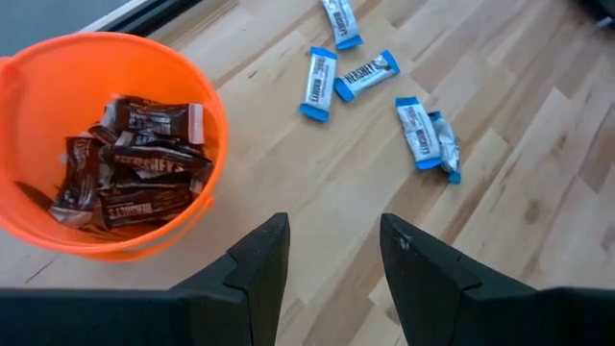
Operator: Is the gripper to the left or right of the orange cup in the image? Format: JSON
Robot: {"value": "right"}
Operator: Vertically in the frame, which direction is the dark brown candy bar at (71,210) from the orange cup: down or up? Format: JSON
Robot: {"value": "down"}
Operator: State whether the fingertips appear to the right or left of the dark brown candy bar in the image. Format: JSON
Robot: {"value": "right"}
